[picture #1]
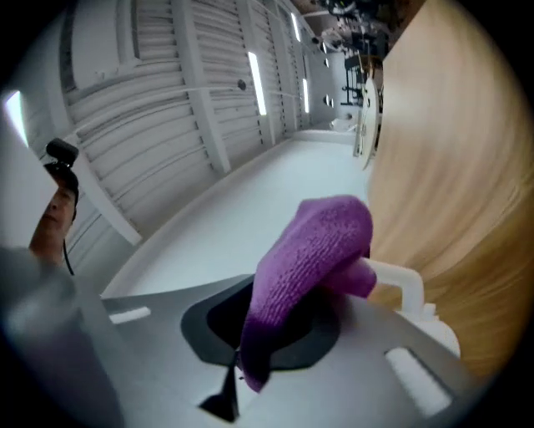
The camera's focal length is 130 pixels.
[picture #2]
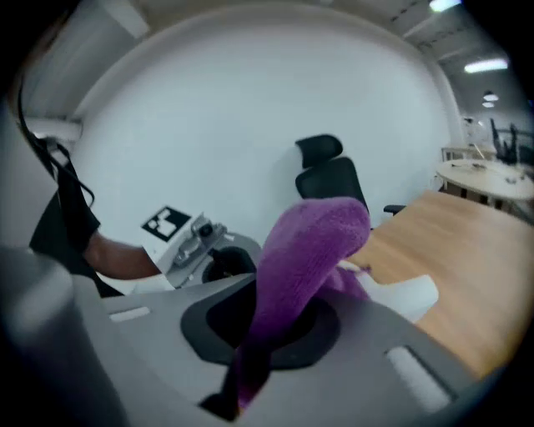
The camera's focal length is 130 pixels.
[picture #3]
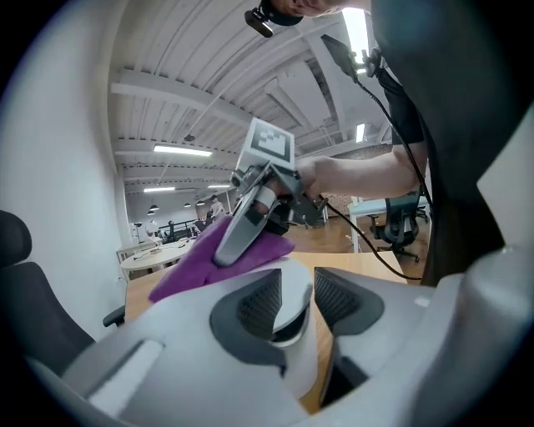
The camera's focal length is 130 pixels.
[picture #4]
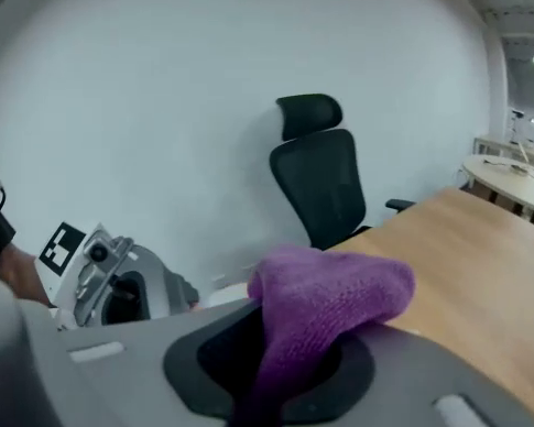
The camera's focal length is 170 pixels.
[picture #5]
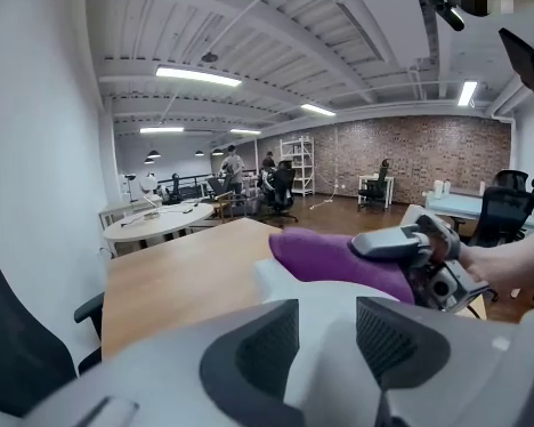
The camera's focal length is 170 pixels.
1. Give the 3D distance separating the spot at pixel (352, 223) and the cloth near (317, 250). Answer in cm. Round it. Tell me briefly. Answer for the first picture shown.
Close to 3 centimeters.
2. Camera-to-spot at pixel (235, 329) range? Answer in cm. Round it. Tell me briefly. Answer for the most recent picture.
I'd say 7 centimeters.
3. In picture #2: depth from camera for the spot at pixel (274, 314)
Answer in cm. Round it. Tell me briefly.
I'd estimate 7 centimeters.
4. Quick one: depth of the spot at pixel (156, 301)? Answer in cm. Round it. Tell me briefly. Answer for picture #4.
11 centimeters.
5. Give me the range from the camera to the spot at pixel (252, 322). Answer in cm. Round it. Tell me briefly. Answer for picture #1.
Roughly 7 centimeters from the viewpoint.
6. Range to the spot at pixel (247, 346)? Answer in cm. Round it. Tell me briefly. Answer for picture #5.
It's roughly 7 centimeters from the lens.
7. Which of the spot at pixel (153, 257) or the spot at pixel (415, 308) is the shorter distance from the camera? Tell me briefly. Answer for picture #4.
The spot at pixel (153, 257), by the look of it.
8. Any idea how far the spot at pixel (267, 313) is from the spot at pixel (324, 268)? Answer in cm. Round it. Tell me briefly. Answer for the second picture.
Around 5 centimeters, point to point.
